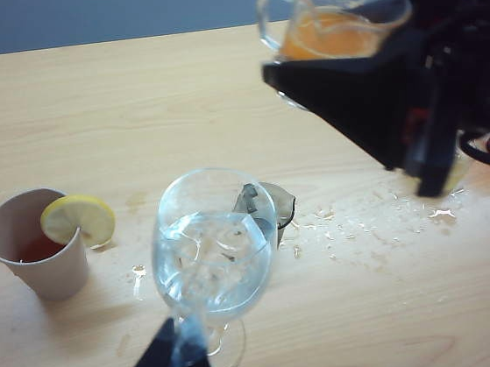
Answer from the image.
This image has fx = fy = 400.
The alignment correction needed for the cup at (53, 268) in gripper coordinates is 12.5 cm left and 14.3 cm down.
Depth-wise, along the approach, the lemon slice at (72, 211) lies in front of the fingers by 20.4 cm.
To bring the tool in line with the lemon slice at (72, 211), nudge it left.
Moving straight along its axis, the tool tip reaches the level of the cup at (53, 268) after 18.1 cm.
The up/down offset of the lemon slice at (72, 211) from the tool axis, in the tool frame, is 10.3 cm down.
